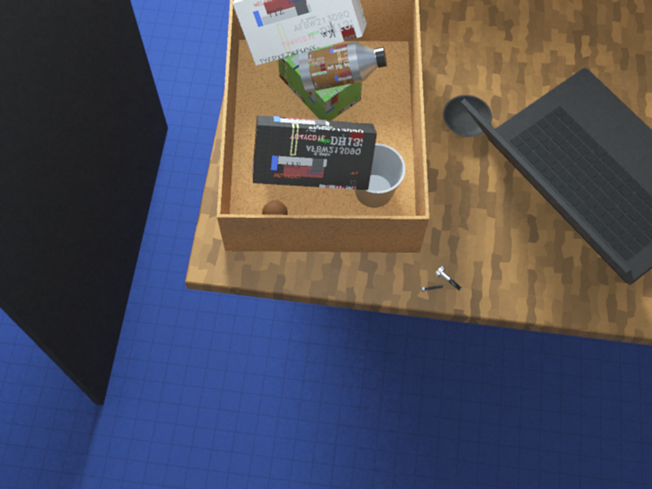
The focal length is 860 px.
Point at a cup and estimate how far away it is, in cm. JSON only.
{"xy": [382, 177], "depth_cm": 137.2}
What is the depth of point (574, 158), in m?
1.383
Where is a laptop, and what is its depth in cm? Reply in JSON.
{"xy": [587, 166], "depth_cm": 137.7}
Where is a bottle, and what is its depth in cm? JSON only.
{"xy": [339, 65], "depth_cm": 129.6}
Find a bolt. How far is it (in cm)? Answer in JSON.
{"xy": [447, 278], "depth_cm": 129.6}
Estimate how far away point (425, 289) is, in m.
1.297
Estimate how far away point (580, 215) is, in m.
1.343
